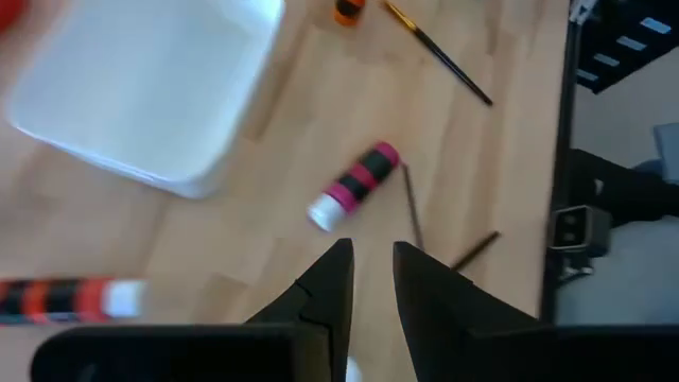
From the point at (52, 245), how far is the point at (537, 61)?
A) 335 millimeters
B) 568 millimeters
C) 197 millimeters

B)

From the camera, how far is the point at (640, 315)?
A) 187 millimeters
B) 768 millimeters
C) 92 millimeters
D) 379 millimeters

D)

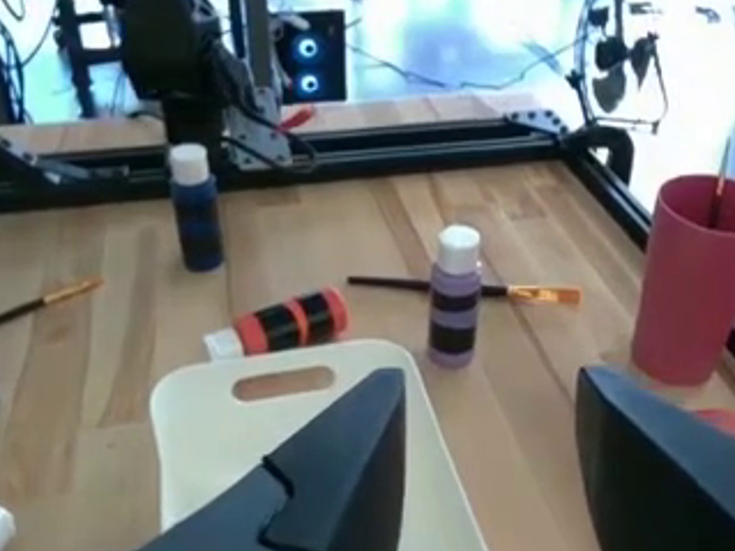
From the point at (669, 33), how far is the point at (540, 33)?
A) 437 millimeters
B) 251 millimeters
C) 762 millimeters

C)

From the camera, how far is the point at (669, 33)?
A) 7346 millimeters
B) 3831 millimeters
C) 1997 millimeters

B)

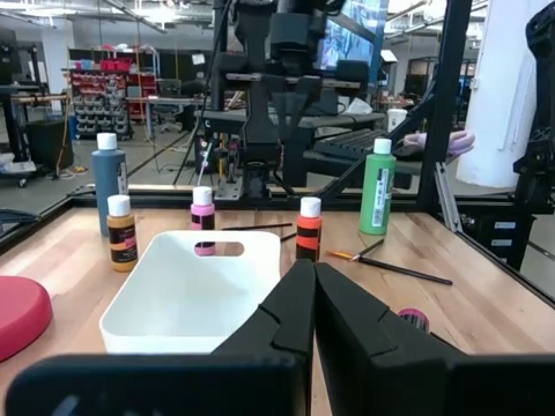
From the point at (123, 47), how far is the point at (479, 214)?
A) 3879 millimeters
B) 2564 millimeters

A)

From the camera, how far is the point at (479, 214)?
A) 1563 millimeters
B) 820 millimeters
C) 2981 millimeters

B)

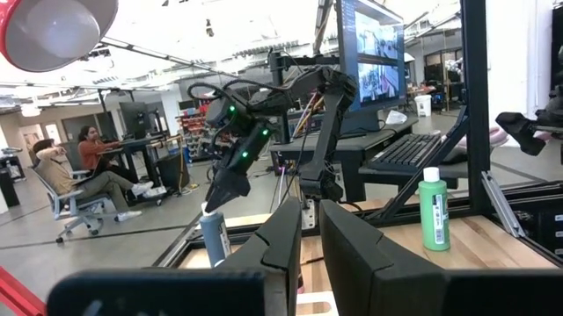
From the point at (10, 190), how far is the point at (515, 57)?
A) 7664 millimeters
B) 5293 millimeters

A)

From the camera, how far is the point at (465, 49)?
A) 303 millimeters
B) 582 millimeters

B)

